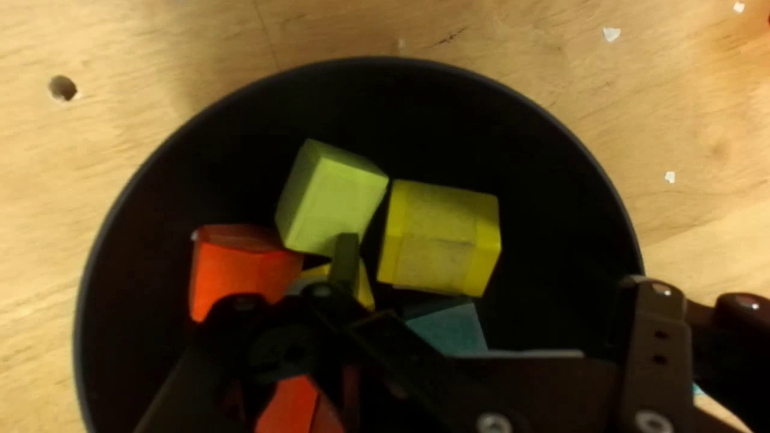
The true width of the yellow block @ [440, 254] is 4.0 cm.
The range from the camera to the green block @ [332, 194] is 14.4 cm.
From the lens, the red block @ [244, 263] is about 14.4 cm away.
